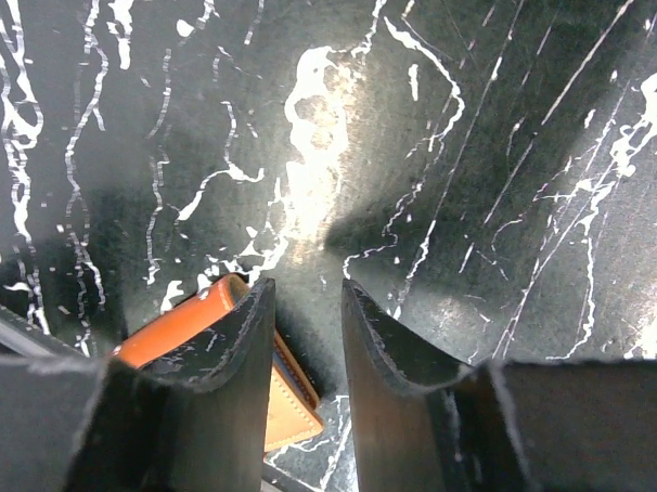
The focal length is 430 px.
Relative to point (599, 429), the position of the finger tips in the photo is higher.
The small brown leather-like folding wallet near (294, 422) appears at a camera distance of 18.6 cm.
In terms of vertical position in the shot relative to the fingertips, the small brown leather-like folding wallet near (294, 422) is further down.
